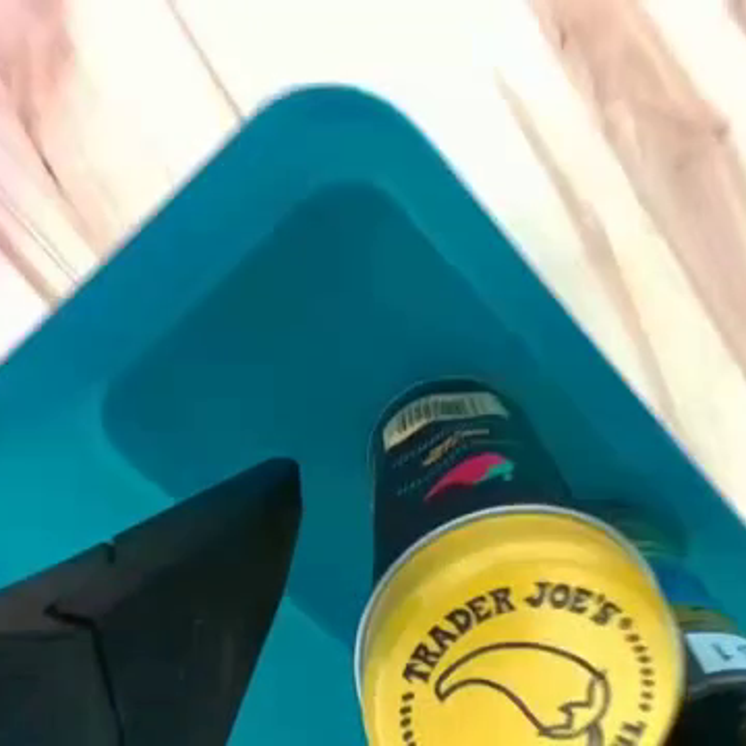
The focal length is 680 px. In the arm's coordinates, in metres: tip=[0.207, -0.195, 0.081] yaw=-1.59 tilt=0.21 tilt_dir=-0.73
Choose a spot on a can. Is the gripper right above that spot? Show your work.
Can: at (514, 620)
Going straight down, the gripper lands at: (539, 492)
Offset right in the image ~ -0.007 m
Offset up in the image ~ -0.013 m
Image right, in the arm's axes = (cos(yaw), sin(yaw)) = (cos(-1.59), sin(-1.59)) = (-0.019, -1.000)
Image up, in the arm's axes = (-sin(yaw), cos(yaw)) = (1.000, -0.019)
Move = offset right * image right + offset up * image up = -0.007 * (-0.019, -1.000) + (-0.013) * (1.000, -0.019) = (-0.013, 0.007) m
New position = tip + move = (0.207, -0.195) + (-0.013, 0.007) = (0.194, -0.188) m
Distance to move = sqrt((-0.013)**2 + 0.007**2) = 0.015 m
Lined up (within 0.02 m)? 0.015 < 0.02, so yes
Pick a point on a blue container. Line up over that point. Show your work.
Blue container: at (204, 355)
Going straight down, the gripper lands at: (539, 492)
Offset right in the image ~ -0.074 m
Offset up in the image ~ 0.008 m
Image right, in the arm's axes = (cos(yaw), sin(yaw)) = (cos(-1.59), sin(-1.59)) = (-0.019, -1.000)
Image up, in the arm's axes = (-sin(yaw), cos(yaw)) = (1.000, -0.019)
Move = offset right * image right + offset up * image up = -0.074 * (-0.019, -1.000) + 0.008 * (1.000, -0.019) = (0.009, 0.074) m
New position = tip + move = (0.207, -0.195) + (0.009, 0.074) = (0.216, -0.121) m
Distance to move = sqrt(0.009**2 + 0.074**2) = 0.075 m
Lined up already (within 0.02 m)? 0.075 >= 0.02, so no
